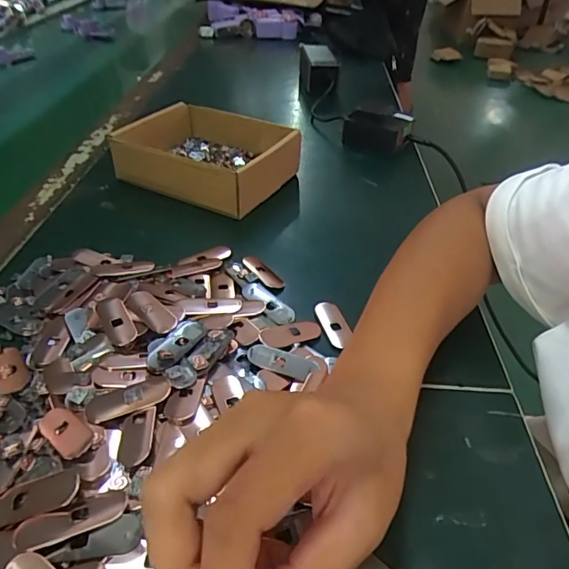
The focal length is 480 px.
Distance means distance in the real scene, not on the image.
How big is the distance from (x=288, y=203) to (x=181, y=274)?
188 mm

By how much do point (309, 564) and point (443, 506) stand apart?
12.4 cm

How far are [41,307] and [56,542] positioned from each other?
0.622 feet

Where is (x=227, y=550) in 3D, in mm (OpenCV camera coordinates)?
(-17, 77, 140)

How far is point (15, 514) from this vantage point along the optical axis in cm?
23.4

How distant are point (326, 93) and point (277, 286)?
0.505m

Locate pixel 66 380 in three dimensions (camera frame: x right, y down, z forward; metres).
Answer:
(-0.135, 0.060, 0.300)

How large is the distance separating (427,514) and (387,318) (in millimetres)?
106

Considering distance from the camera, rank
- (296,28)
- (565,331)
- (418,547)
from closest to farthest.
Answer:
(418,547), (565,331), (296,28)

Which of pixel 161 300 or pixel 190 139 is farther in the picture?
pixel 190 139

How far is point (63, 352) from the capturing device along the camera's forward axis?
0.323m

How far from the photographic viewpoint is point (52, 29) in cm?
112.4

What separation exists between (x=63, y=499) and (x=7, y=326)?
16.3 centimetres

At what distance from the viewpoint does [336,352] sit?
0.342m

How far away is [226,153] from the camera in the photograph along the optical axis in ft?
1.886

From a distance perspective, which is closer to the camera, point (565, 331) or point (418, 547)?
point (418, 547)

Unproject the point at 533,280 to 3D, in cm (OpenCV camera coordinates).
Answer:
(16.7, -0.3, 32.4)

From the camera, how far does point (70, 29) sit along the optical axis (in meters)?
1.108

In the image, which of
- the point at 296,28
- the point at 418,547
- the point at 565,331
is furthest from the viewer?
the point at 296,28

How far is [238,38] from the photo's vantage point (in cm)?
108.7

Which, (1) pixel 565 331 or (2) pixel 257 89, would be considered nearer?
(1) pixel 565 331

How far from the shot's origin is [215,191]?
0.474m

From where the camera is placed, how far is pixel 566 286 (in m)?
0.307
